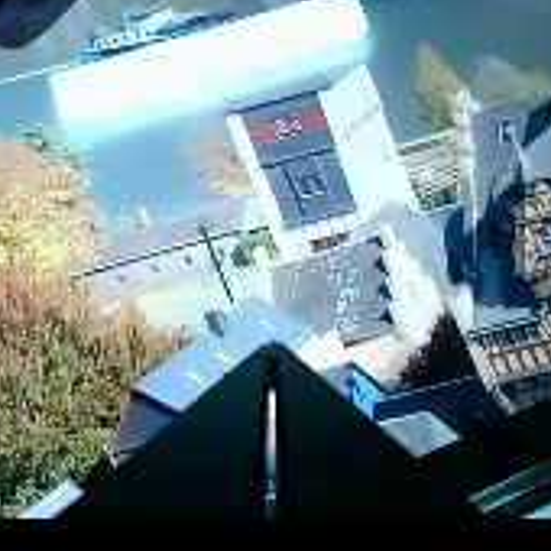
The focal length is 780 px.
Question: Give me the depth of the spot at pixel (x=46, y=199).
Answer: The depth is 43.4 cm.

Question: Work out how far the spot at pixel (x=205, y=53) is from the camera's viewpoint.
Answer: Approximately 47.8 cm.

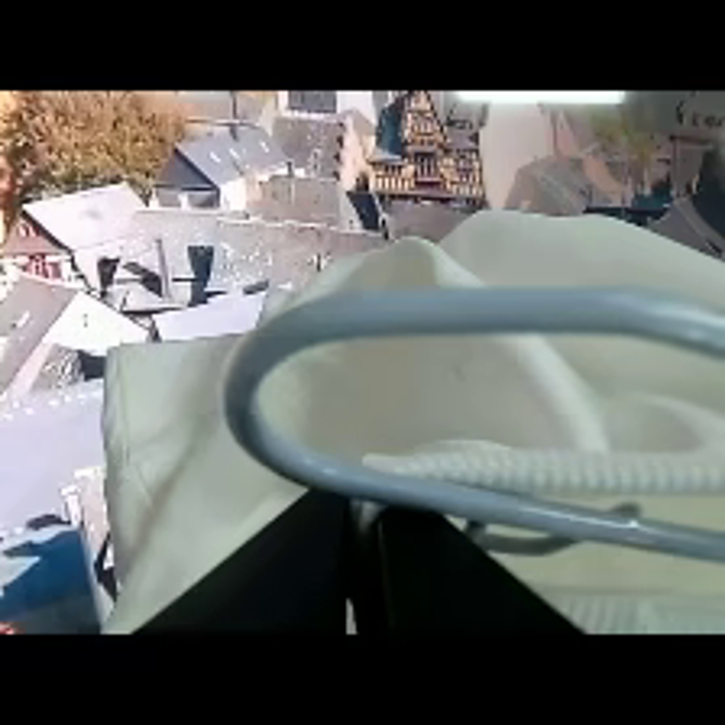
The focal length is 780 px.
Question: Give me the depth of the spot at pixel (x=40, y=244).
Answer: The depth is 33.0 cm.

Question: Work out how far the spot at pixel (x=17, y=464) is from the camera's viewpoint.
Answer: Approximately 32.6 cm.

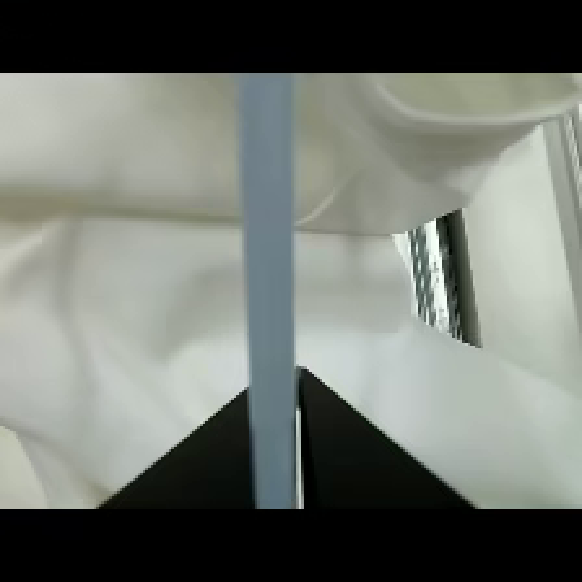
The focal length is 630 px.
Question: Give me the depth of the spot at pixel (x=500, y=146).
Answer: The depth is 33.9 cm.

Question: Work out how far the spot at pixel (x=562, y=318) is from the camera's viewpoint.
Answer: Approximately 34.3 cm.

